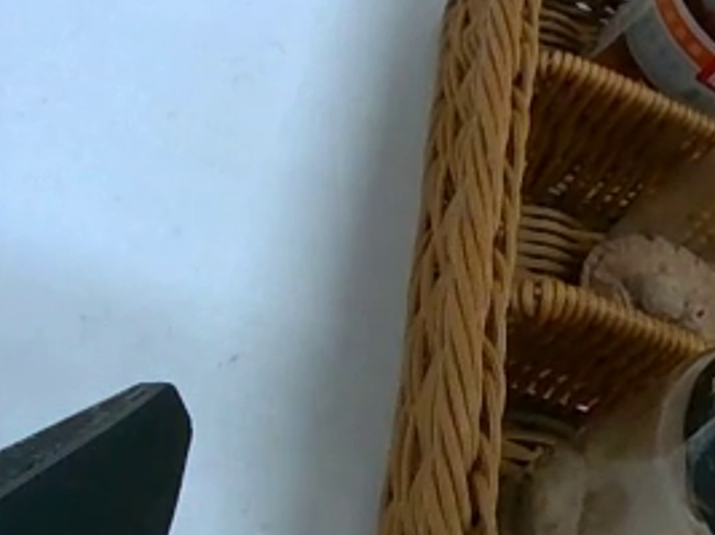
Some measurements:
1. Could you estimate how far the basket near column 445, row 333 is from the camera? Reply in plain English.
From the lens, the basket near column 445, row 333 is about 24.4 centimetres away.
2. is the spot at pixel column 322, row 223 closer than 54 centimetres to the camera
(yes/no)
Yes
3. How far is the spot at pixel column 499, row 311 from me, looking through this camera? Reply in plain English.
In this image, the depth of the spot at pixel column 499, row 311 is roughly 24.9 centimetres.
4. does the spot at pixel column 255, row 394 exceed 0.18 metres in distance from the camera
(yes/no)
Yes
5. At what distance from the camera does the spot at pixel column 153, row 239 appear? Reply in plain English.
Relative to the camera, the spot at pixel column 153, row 239 sits at a depth of 29.8 centimetres.
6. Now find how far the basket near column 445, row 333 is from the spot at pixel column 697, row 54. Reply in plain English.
The actual distance between the spot at pixel column 697, row 54 and the basket near column 445, row 333 is close to 14.5 centimetres.
